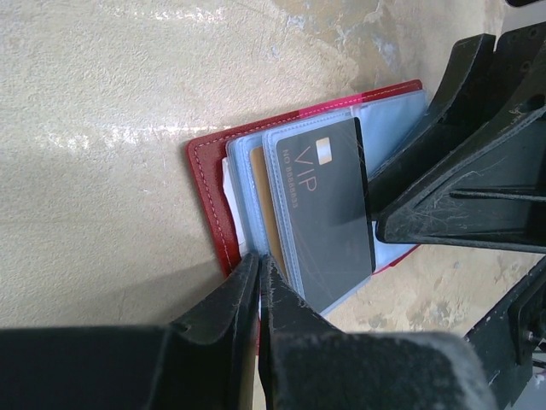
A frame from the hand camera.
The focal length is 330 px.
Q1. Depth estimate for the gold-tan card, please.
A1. That's 14cm.

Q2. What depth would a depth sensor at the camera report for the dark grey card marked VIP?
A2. It's 15cm away.

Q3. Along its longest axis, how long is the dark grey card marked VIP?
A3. It's about 8cm long.

